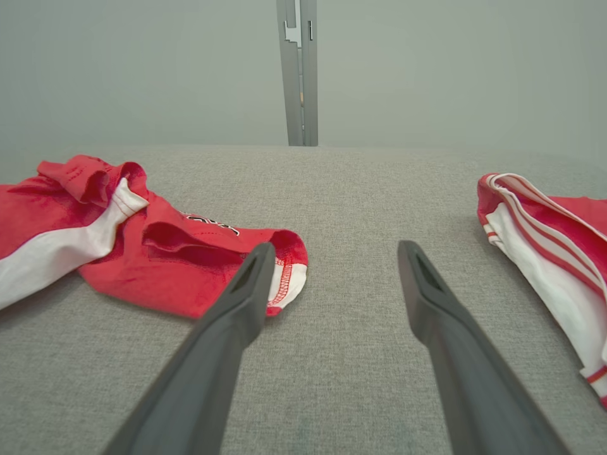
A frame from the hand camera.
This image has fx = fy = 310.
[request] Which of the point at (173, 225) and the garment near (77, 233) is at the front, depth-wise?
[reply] Looks like the point at (173, 225).
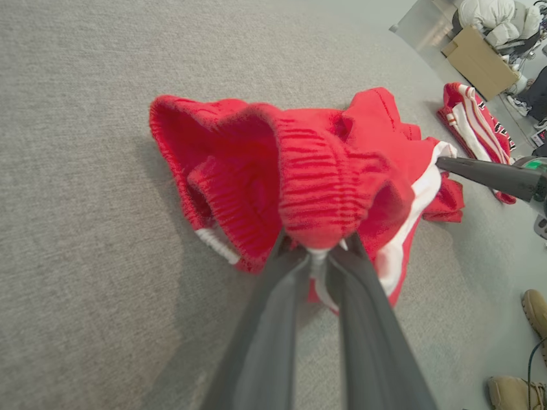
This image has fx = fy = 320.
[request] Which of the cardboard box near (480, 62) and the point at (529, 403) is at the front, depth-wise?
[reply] Looks like the point at (529, 403).
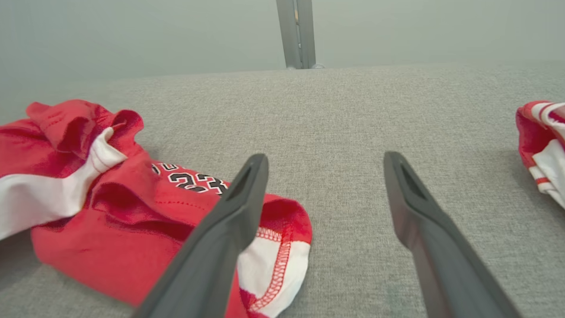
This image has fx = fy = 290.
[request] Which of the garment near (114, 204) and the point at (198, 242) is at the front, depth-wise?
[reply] Looks like the point at (198, 242).
